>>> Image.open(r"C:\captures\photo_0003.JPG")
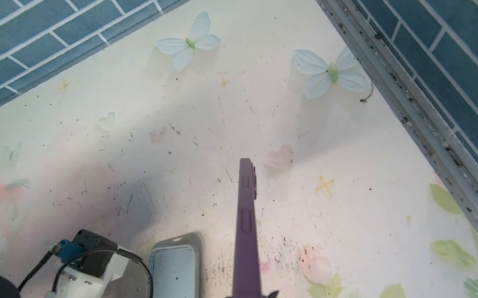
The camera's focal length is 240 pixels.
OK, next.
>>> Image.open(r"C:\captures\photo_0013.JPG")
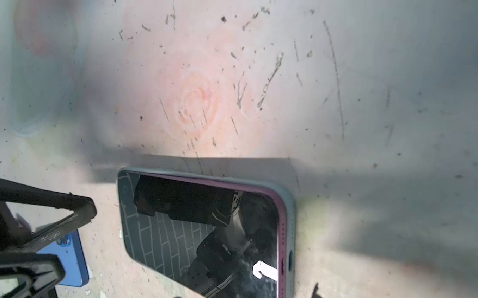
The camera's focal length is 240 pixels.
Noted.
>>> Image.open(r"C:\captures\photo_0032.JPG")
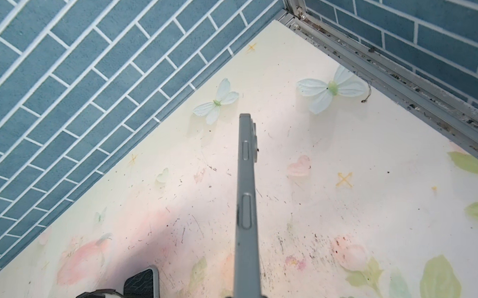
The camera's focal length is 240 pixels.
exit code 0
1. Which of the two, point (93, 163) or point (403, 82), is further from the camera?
Point (93, 163).
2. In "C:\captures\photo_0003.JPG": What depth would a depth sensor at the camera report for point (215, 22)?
About 43.6 cm.
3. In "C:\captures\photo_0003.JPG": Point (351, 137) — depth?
About 31.2 cm.
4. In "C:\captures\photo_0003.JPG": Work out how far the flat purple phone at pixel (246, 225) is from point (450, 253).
About 28.1 cm.
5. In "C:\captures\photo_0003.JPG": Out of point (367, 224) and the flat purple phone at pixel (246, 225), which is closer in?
The flat purple phone at pixel (246, 225).
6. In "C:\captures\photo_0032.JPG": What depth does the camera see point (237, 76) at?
About 53.9 cm.
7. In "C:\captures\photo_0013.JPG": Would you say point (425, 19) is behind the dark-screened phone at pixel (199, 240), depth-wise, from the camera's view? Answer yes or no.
No.
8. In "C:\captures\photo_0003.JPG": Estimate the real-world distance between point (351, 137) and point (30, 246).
About 49.7 cm.
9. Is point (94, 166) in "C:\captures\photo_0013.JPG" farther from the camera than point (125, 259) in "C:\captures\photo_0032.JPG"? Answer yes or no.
No.
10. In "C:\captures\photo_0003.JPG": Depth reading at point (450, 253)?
About 24.3 cm.
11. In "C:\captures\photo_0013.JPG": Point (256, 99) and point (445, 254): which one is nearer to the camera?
Point (445, 254).
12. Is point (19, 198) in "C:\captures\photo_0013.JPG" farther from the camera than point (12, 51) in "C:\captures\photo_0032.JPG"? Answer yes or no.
No.
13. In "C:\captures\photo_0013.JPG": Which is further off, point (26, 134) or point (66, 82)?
Point (26, 134).
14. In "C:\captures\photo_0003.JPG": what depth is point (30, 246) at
About 36.2 cm.
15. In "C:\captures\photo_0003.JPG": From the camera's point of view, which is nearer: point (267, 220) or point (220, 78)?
Point (267, 220).
